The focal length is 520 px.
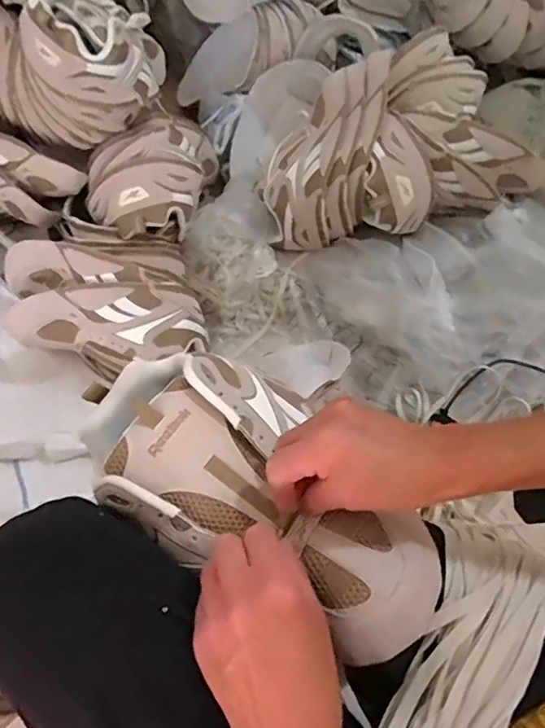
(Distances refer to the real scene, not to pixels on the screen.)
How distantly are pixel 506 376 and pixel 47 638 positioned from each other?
64.5 cm

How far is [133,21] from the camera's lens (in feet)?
2.19

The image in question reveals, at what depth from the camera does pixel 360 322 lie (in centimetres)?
79.5

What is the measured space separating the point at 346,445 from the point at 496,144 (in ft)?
2.14

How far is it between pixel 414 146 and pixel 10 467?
0.70 metres

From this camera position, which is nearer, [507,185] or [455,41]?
[507,185]

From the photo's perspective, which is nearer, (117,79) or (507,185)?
(117,79)

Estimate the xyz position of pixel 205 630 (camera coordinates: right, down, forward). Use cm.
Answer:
(-3.4, 13.4, 26.0)

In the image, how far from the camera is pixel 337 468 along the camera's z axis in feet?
0.94

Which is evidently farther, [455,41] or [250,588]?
[455,41]

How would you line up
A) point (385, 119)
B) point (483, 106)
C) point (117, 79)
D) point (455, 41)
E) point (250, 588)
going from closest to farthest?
point (250, 588) → point (117, 79) → point (385, 119) → point (483, 106) → point (455, 41)

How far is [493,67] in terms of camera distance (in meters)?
1.02

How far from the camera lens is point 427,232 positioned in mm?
804

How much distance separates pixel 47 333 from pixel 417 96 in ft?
2.18

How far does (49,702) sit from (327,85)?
76.3 centimetres

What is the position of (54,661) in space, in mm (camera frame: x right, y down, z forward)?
(-109, 149, 260)

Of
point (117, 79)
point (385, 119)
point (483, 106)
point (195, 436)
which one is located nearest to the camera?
point (195, 436)

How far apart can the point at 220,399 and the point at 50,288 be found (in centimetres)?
44.4

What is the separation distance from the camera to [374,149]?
2.380 feet

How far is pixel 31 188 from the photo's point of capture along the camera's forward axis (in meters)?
0.77

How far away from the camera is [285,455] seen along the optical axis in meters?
0.30

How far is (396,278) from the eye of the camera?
74.4 centimetres

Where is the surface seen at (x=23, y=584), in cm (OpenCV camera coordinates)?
(-13.3, 11.7, 27.6)
